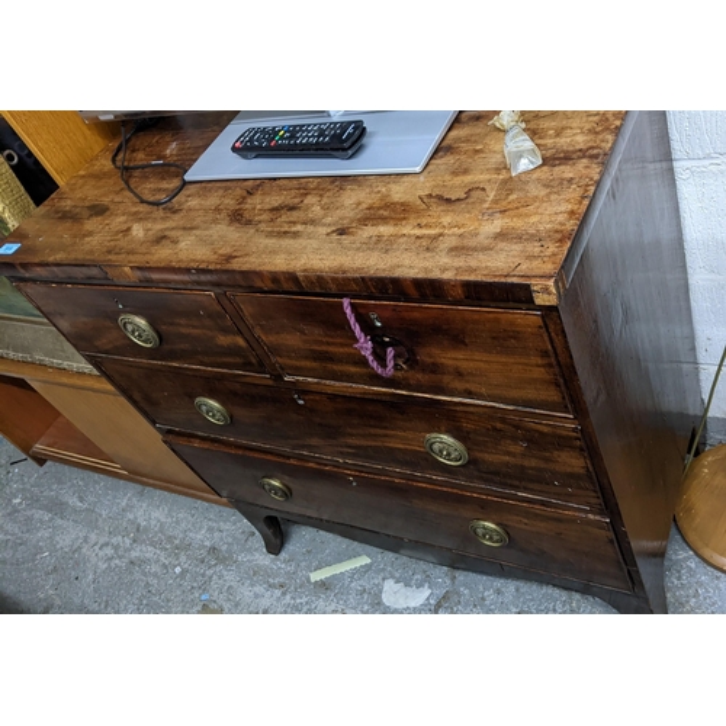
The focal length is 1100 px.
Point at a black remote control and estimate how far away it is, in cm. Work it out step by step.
Location: (302, 140)
Edge pixels: (233, 144), (365, 134)
Size in pixels = sqrt((365 - 233)^2 + (144 - 134)^2) = 132 px
Physical size: about 21.0 cm
Depth = focal length * physical size / size in pixels = 1100 * 21.0 / 132 = 175.0 cm
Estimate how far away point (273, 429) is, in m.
1.996
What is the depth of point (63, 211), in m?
1.938
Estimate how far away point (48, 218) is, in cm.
193.7
